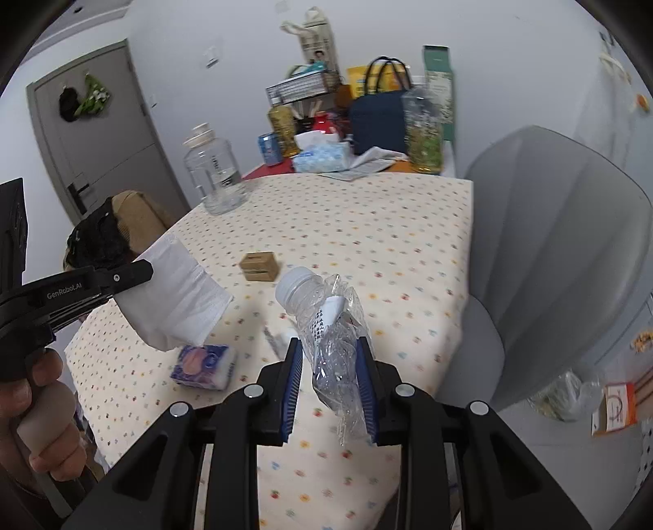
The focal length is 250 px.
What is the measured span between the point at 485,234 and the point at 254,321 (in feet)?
1.716

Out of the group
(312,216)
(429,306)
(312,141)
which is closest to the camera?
(429,306)

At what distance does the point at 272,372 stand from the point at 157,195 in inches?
79.49

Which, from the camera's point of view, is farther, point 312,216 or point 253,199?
point 253,199

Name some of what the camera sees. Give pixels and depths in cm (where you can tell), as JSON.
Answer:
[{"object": "grey chair", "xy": [551, 261]}, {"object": "blue tissue pack", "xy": [204, 365], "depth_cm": 23.4}, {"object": "bag", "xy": [180, 298], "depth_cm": 19.7}, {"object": "crushed clear plastic bottle", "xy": [327, 322]}]

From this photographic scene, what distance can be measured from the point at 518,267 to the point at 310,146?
57.3cm

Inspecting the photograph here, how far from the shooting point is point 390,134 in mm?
543

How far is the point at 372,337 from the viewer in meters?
0.244

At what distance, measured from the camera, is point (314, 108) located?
0.745 meters

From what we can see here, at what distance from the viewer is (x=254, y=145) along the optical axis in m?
1.135

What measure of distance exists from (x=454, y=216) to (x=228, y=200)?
0.482 metres

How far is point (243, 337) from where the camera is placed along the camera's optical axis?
0.908 ft

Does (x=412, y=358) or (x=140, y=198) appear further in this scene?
(x=140, y=198)

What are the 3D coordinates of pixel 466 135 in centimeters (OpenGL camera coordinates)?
(50.9, 52.7, -70.0)

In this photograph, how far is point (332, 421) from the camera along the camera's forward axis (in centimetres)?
19.1

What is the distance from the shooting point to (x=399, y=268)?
0.305 meters

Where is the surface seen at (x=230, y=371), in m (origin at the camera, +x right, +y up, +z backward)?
(-0.104, -0.099, -0.245)

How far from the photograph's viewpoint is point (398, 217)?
0.387m
